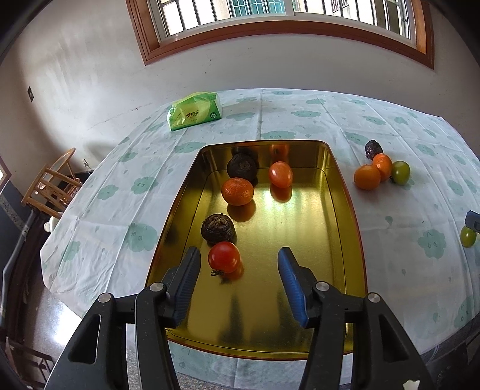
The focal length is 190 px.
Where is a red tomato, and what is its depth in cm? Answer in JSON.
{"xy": [224, 255], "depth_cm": 16.7}
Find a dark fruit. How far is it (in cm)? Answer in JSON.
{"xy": [372, 148], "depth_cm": 23.1}
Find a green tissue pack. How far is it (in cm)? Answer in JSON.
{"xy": [200, 107], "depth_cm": 39.4}
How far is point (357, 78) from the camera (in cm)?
56.7
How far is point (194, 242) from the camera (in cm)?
20.7
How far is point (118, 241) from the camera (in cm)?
22.8
